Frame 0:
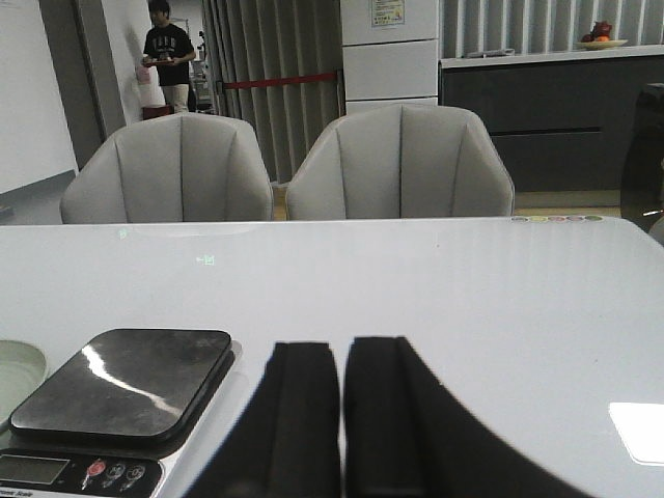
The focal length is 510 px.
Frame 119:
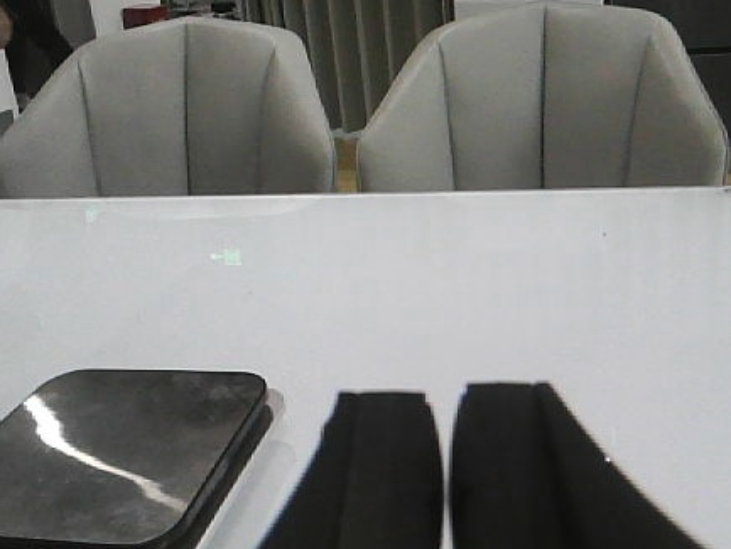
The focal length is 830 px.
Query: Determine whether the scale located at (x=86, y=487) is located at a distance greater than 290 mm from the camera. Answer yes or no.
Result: yes
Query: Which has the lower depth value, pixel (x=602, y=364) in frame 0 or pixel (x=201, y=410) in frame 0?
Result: pixel (x=201, y=410) in frame 0
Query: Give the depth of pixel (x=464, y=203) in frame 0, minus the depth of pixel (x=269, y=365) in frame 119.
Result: 501 mm
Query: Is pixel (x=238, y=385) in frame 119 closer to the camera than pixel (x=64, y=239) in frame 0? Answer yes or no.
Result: yes
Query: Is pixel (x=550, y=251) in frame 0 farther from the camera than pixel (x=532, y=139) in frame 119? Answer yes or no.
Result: no
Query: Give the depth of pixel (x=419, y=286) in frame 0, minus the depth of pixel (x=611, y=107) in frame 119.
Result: -460 mm
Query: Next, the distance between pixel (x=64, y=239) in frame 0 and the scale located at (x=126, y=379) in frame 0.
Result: 599 mm
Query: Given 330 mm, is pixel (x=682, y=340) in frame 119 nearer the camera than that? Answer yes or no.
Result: no
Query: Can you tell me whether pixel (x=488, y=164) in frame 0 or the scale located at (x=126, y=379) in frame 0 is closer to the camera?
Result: the scale located at (x=126, y=379) in frame 0
